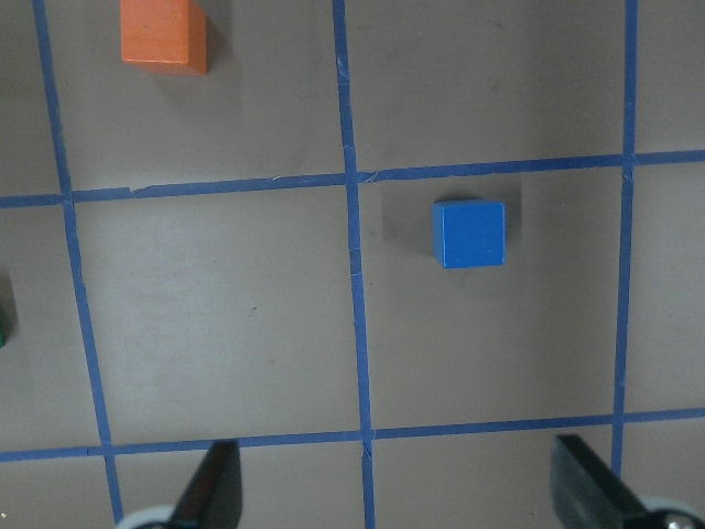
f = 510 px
the point at column 186, row 190 depth from viewpoint (centimeters) ... 44
the point at column 559, row 229 observed depth (centimeters) ... 45
the point at column 597, row 369 z distance from camera (centimeters) ... 47
straight-line distance the point at column 443, row 466 to the point at column 15, row 367 (centimeters) ... 41
viewer distance to the point at column 15, row 367 (centimeters) ... 47
camera depth of the point at column 253, row 193 (centimeters) ... 44
measured distance the point at column 186, row 190 to the point at column 597, row 369 (centimeters) ... 40
